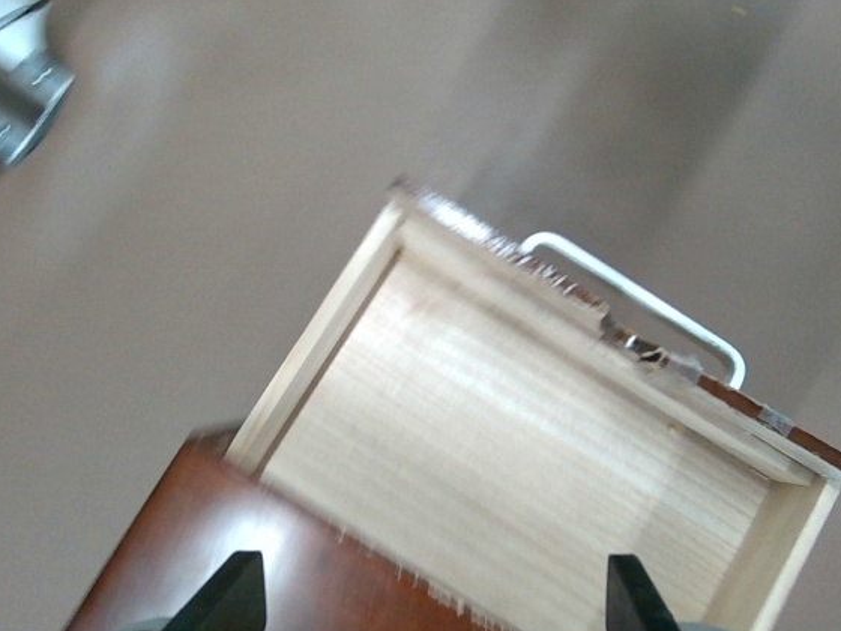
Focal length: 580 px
- distance from fingertips to the wooden box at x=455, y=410 (cm): 25
